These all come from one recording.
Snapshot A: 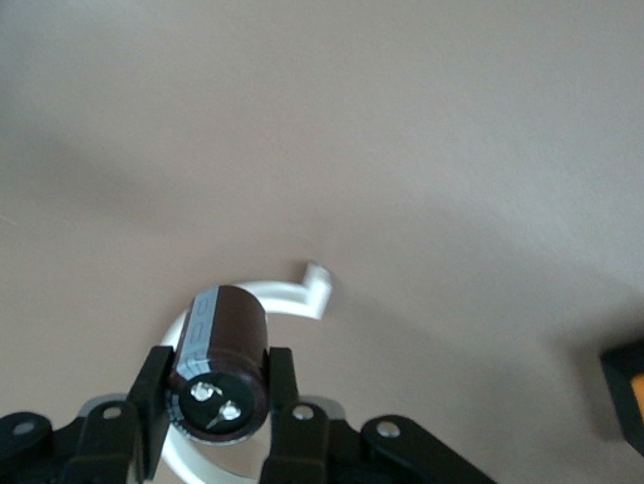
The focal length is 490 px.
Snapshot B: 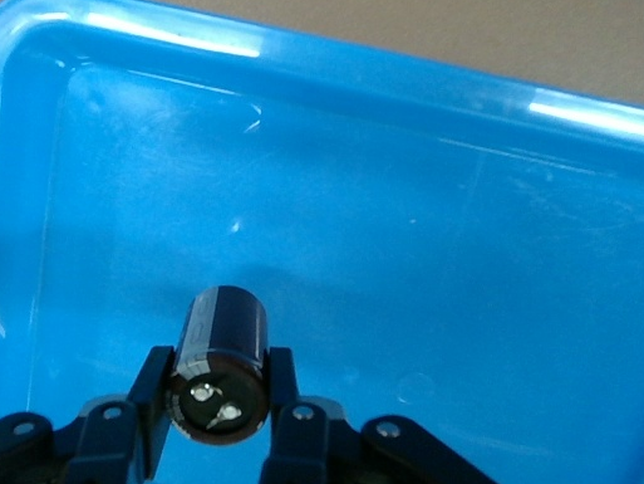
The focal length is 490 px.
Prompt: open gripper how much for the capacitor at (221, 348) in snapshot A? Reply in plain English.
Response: Side to side, the width of the capacitor at (221, 348) in snapshot A is about 2.6 centimetres.

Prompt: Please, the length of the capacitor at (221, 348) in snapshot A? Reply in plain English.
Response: Measured end to end, the capacitor at (221, 348) in snapshot A is approximately 5.2 centimetres.

